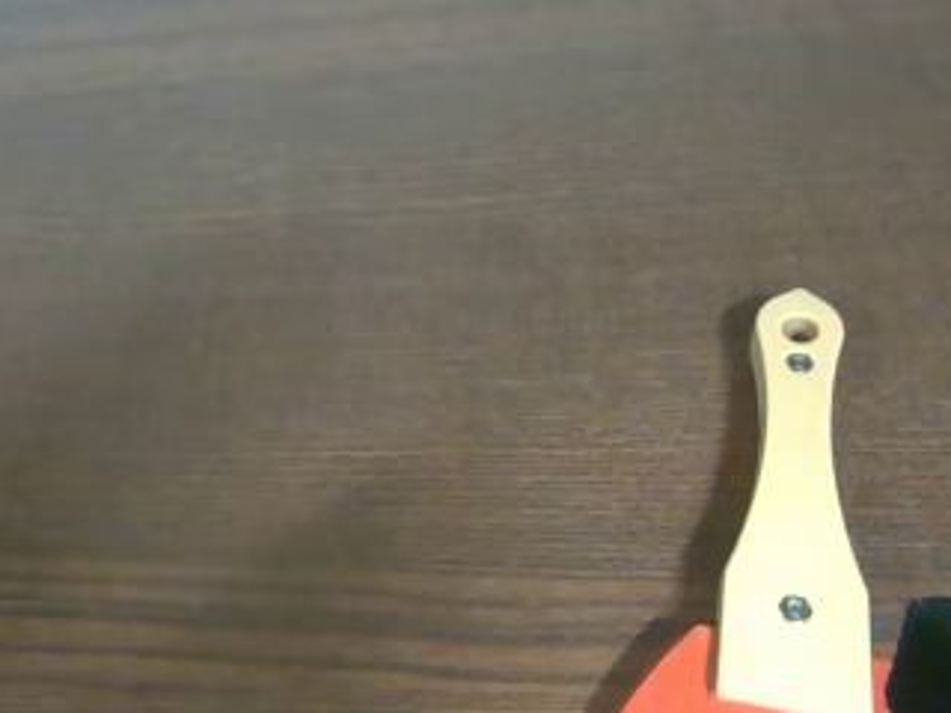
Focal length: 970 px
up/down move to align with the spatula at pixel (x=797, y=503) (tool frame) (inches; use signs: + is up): -3
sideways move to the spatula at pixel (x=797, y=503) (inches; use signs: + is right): +4
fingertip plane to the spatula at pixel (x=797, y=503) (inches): 5
